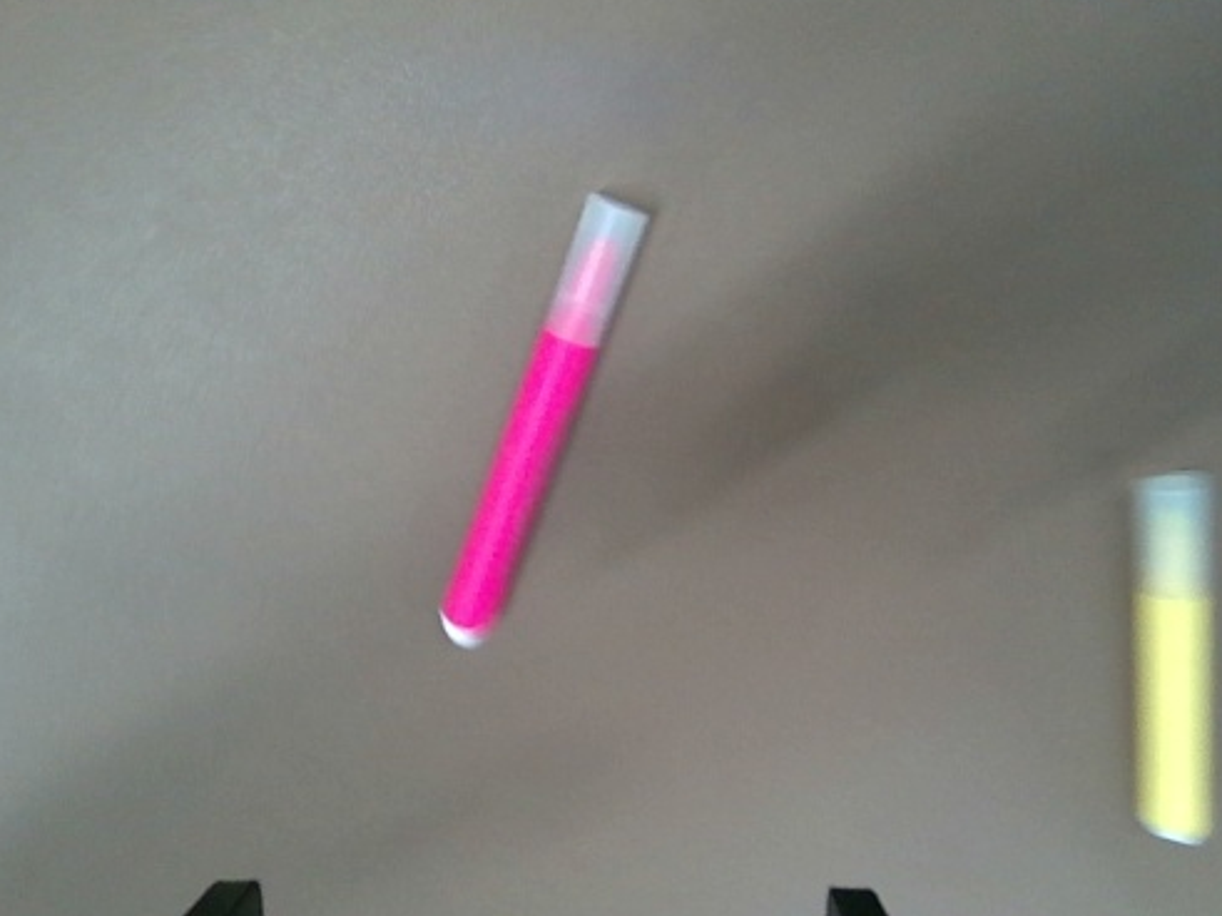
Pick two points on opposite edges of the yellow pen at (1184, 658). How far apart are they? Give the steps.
Real size ≈ 2.3 cm
Edges: (1135, 658), (1212, 658)
Size in the image = 1212 − 1135 = 77 px
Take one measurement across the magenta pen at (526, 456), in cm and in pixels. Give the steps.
Real size ≈ 13.8 cm
Edges: (459, 642), (620, 203)
Size in the image = √((620 − 459)² + (642 − 203)²) = 468 px
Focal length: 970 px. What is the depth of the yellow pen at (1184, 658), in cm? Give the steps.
Distance = focal length × real size ÷ size in the image = 970 × 2.3 ÷ 77 = 29.0 cm
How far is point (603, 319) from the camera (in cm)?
25.8
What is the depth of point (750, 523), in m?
0.287
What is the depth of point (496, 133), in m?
0.242
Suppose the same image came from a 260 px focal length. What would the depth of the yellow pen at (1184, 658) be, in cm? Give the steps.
Distance = focal length × real size ÷ size in the image = 260 × 2.3 ÷ 77 = 7.8 cm
